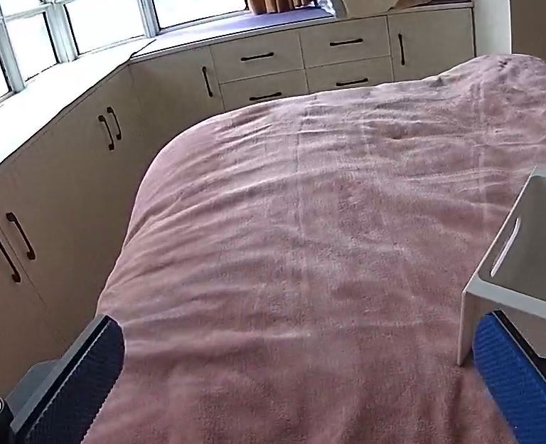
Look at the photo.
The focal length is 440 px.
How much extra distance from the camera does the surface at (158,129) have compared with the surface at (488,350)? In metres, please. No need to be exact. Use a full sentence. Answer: The distance from the camera to the surface at (158,129) exceeds that to the surface at (488,350) by 1.7 m.
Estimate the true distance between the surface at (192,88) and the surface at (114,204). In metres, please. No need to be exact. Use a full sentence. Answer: From the surface at (192,88) to the surface at (114,204) it is 0.6 m.
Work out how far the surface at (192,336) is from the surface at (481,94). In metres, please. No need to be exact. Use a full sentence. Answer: As the crow flies, the surface at (192,336) to the surface at (481,94) is 0.6 m.
